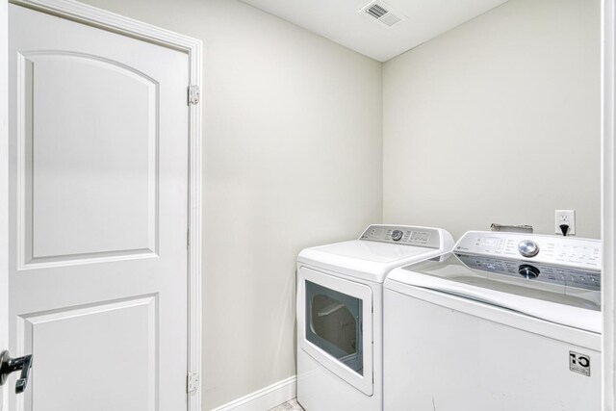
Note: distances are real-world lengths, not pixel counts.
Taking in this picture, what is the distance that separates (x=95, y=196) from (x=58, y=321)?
0.55m

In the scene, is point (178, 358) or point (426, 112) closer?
point (178, 358)

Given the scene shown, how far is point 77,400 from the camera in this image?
1.26 meters

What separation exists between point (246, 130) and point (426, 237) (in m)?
1.33

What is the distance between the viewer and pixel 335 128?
2.17m

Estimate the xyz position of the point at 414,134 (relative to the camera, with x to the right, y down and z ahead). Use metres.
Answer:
(0.85, -0.57, 2.26)

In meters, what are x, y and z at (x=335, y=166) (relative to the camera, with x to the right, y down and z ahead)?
(0.21, -0.29, 2.17)

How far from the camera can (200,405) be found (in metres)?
1.56

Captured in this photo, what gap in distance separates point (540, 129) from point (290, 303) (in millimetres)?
1833

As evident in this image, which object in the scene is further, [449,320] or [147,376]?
[147,376]

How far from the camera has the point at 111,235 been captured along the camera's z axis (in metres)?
1.33

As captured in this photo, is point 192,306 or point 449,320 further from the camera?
point 192,306

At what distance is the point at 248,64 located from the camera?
1.75 metres

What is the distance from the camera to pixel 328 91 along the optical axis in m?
2.13

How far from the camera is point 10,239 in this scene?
1.13m

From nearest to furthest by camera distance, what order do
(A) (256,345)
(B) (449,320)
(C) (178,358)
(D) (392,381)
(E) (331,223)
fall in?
(B) (449,320) < (D) (392,381) < (C) (178,358) < (A) (256,345) < (E) (331,223)

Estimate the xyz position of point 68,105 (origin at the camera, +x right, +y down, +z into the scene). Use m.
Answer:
(-1.04, -0.43, 1.24)

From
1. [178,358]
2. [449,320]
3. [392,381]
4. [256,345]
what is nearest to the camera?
[449,320]

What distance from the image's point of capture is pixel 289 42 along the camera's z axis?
1.93m

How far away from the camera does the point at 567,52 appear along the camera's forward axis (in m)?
1.52

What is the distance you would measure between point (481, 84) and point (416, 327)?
5.31ft

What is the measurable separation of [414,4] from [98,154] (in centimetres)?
195

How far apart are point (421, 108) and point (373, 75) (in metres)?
0.53
